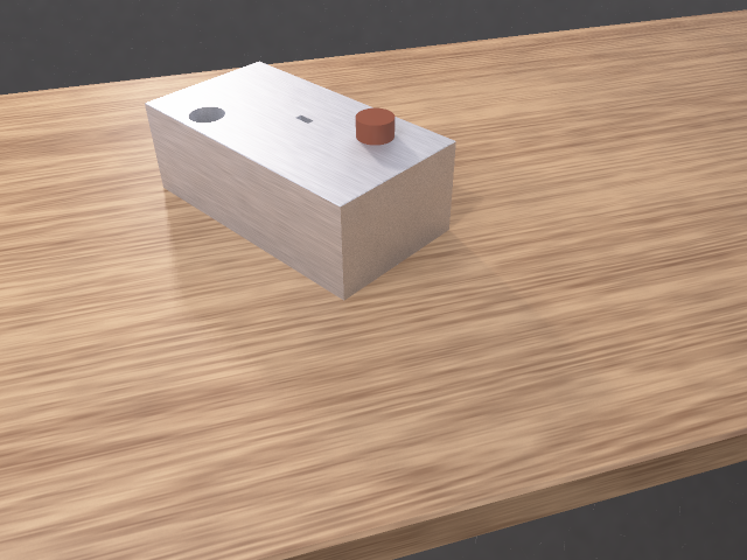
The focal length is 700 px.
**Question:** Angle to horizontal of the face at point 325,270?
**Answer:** 90 deg

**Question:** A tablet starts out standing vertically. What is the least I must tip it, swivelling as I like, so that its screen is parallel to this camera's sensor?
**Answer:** 39 deg

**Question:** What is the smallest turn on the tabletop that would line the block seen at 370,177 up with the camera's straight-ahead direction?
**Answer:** 47 deg

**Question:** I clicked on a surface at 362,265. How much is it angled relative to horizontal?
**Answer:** 90 deg

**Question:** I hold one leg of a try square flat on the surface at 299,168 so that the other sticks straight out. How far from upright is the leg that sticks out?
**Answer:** 0 deg

